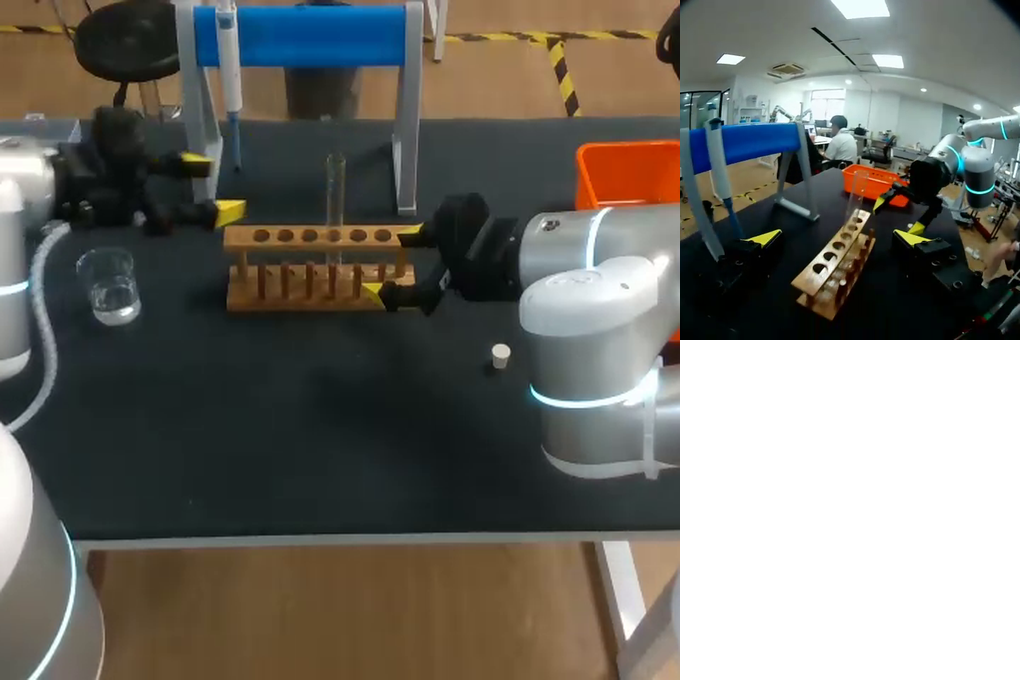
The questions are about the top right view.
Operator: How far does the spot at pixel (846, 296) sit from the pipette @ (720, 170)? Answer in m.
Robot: 0.283 m.
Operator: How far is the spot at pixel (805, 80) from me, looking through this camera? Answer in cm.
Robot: 419.3 cm.
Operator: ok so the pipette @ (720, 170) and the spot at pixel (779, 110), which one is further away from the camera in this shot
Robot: The spot at pixel (779, 110).
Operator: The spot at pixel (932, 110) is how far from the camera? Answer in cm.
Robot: 441.1 cm.
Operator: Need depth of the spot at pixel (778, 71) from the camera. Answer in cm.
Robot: 329.6 cm.
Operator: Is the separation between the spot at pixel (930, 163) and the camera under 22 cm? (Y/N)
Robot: N.
